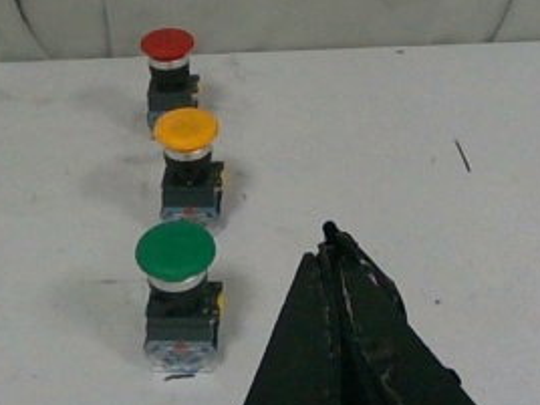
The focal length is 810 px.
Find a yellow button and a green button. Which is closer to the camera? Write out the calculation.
Yellow button: at (186, 129), depth ≈ 46.9 cm
Green button: at (178, 250), depth ≈ 37.8 cm
Comparison: 37.8 < 46.9
Answer: green button
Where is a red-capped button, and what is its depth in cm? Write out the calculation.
Location: (164, 43)
Edge pixels: (142, 45), (194, 45)
Size in the image = 194 − 142 = 52 px
Real size ≈ 3.6 cm
Distance = focal length × real size ÷ size in the image = 810 × 3.6 ÷ 52 = 56.1 cm
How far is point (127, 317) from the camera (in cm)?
44.4
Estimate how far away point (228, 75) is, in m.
0.669
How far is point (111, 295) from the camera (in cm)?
45.9
